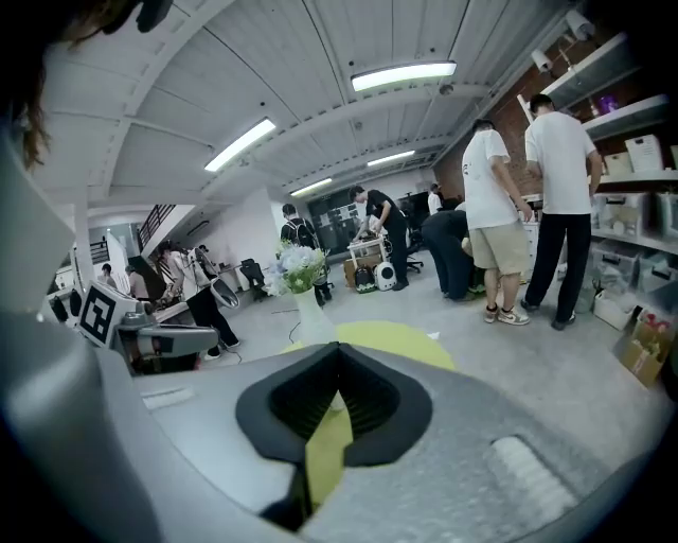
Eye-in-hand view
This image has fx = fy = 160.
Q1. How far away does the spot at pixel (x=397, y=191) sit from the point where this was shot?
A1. 185.4in from the camera.

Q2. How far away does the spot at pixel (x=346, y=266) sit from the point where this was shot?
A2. 109.9in from the camera.

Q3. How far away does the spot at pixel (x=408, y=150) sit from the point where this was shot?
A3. 131.9in from the camera.

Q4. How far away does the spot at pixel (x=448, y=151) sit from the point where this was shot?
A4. 124.4in from the camera.

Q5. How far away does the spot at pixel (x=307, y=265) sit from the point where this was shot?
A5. 12.8in from the camera.

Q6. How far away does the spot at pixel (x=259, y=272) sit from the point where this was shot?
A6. 140.5in from the camera.

